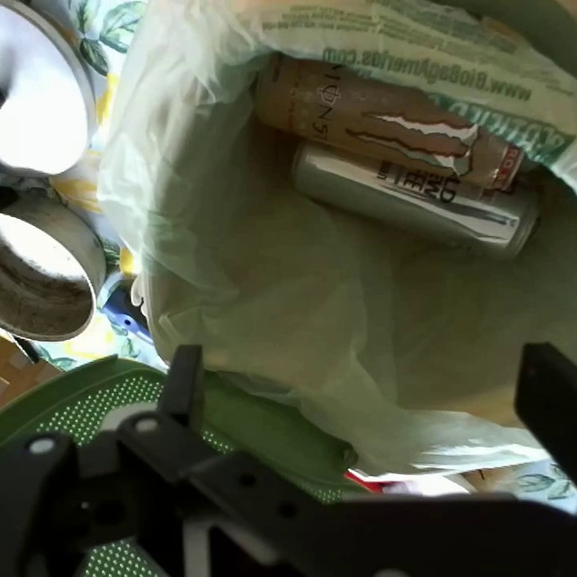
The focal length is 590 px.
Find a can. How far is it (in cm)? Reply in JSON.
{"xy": [472, 217], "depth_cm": 36.5}
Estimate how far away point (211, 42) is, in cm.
23.3
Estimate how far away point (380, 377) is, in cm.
32.6
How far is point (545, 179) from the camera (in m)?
0.360
